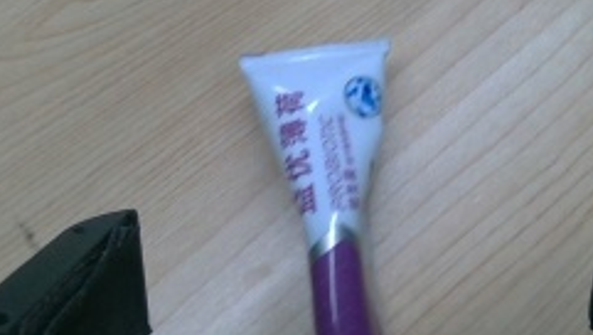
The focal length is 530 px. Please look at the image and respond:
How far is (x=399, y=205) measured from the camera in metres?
0.17

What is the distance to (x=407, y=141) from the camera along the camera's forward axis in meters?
0.17

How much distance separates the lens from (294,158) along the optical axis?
0.14 metres

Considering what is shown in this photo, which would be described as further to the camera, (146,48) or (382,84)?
(146,48)

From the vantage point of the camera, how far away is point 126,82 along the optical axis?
0.19 m

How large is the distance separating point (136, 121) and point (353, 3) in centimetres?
8.6

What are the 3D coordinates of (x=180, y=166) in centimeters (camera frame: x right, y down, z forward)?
(-3.8, 0.0, 17.9)

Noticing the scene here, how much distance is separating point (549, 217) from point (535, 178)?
1.3cm

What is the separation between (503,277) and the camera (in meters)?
0.16

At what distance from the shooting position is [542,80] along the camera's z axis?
175mm

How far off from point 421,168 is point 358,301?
2.32 inches

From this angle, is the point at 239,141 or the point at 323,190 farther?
the point at 239,141

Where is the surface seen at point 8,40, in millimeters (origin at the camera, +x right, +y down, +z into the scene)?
(-106, -46, 201)

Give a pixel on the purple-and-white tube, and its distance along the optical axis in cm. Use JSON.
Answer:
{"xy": [340, 279], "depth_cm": 13.0}

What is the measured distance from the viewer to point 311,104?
0.494ft

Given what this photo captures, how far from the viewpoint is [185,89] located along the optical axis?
188 mm

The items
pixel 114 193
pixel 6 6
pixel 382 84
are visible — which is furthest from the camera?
pixel 6 6

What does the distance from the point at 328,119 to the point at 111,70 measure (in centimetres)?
8.9
